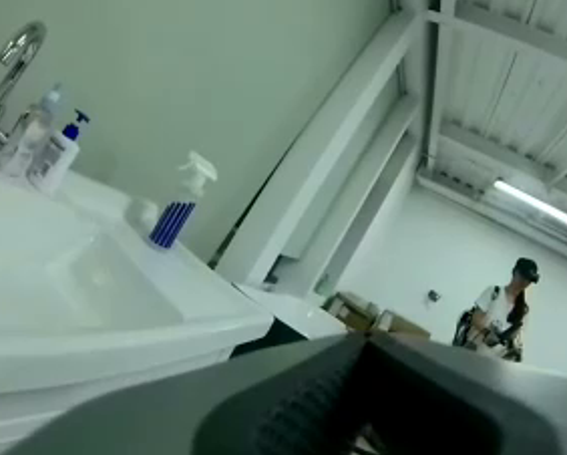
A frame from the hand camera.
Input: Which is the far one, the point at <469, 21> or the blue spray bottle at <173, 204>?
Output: The point at <469, 21>.
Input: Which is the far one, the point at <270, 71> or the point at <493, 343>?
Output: The point at <493, 343>.
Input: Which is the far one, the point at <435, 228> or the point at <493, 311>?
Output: The point at <435, 228>.
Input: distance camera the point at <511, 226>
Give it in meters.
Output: 3.46m.
